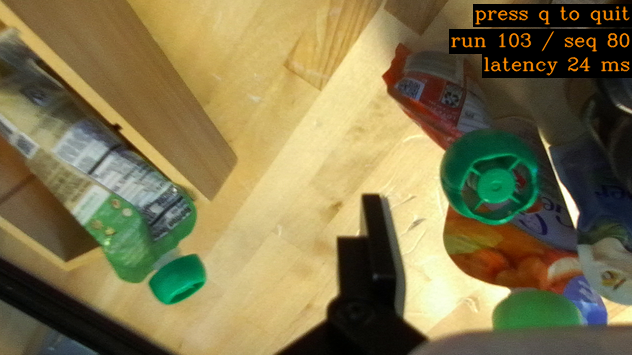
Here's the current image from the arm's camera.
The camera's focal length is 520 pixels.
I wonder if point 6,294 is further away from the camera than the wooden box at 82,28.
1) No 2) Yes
2
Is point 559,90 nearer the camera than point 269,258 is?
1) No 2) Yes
2
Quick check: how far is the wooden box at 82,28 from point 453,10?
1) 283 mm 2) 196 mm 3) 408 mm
2
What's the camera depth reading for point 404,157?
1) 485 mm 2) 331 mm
2
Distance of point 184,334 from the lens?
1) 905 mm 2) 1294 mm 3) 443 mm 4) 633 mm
3
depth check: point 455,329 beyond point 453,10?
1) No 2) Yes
2
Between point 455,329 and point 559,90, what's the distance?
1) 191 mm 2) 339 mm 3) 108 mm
1
